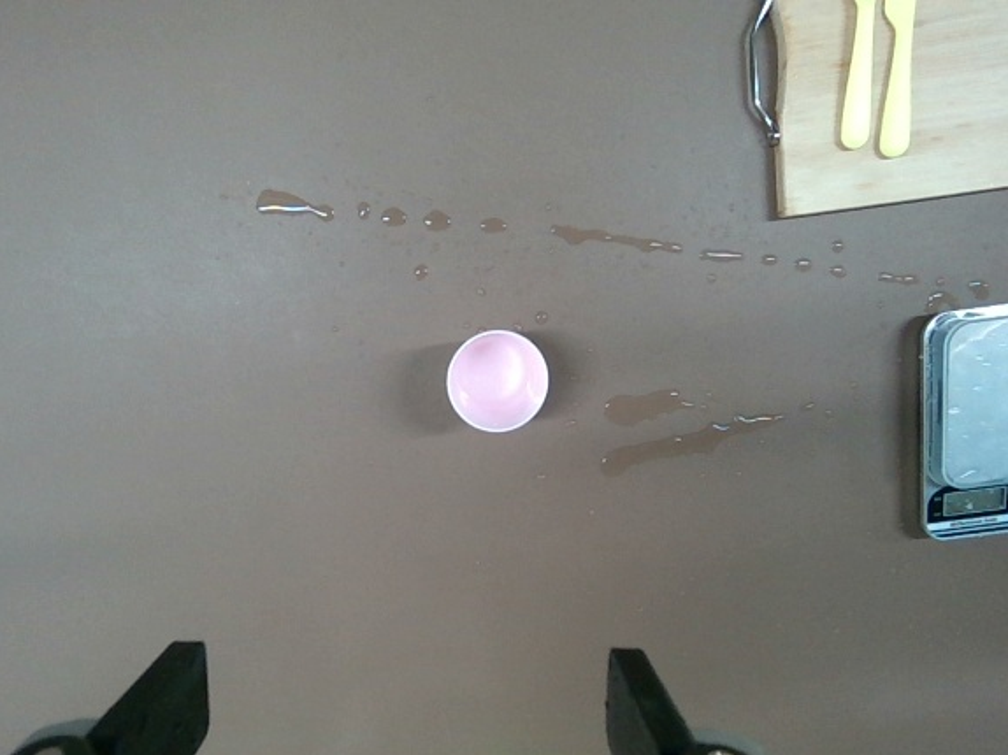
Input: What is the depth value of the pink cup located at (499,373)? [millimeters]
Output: 572mm
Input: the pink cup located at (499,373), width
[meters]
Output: 0.082m
